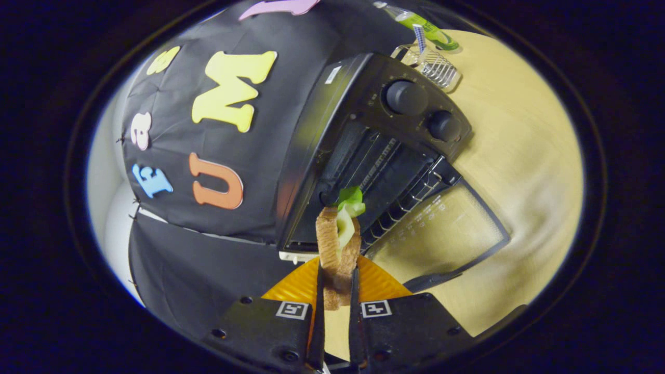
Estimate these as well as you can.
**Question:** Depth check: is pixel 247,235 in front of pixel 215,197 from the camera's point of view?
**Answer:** nope

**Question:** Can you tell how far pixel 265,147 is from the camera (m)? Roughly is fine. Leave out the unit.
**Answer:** 0.55

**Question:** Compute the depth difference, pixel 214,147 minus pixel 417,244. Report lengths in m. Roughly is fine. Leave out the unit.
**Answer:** 0.28

